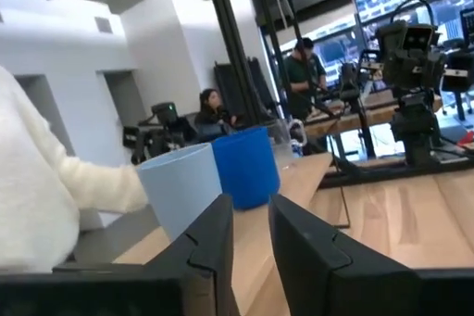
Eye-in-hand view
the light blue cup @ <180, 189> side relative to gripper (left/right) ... Left
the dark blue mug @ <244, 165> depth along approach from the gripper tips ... 9.4 inches
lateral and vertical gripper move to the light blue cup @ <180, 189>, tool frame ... Left by 2.1 inches, down by 2.6 inches
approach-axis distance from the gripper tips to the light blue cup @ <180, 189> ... 5.6 inches
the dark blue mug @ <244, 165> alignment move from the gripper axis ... Right by 0.3 inches, down by 3.3 inches
